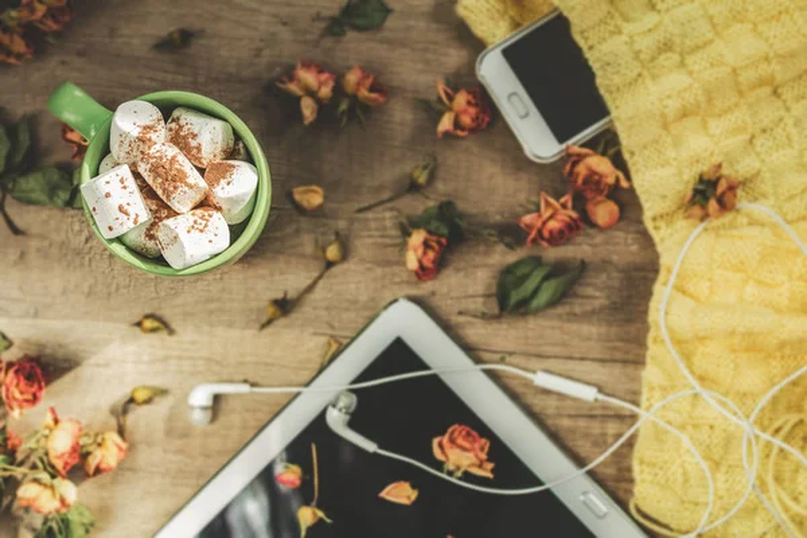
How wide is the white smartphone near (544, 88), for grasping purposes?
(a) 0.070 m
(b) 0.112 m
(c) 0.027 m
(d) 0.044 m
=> a
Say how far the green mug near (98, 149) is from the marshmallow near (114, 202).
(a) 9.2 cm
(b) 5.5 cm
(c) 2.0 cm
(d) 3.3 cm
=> d
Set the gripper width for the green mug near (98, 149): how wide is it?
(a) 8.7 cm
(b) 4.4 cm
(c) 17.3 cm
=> a
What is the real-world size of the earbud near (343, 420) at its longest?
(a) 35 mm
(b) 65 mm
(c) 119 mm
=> a
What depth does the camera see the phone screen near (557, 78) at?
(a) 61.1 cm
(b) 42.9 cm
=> a
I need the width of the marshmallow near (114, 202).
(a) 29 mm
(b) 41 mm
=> a
